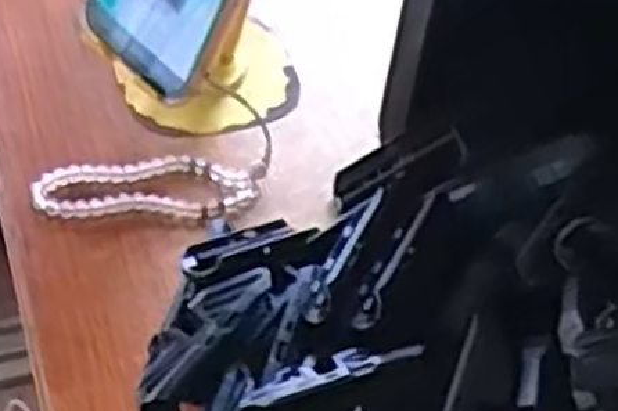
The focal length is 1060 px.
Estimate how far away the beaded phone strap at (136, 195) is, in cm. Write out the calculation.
Edges: (30, 189), (261, 189)
Real span ~ 10.9 cm
Span in the image = 261 - 30 = 231 px
Depth = focal length * real span / span in the image = 1060 * 10.9 / 231 = 50.0 cm
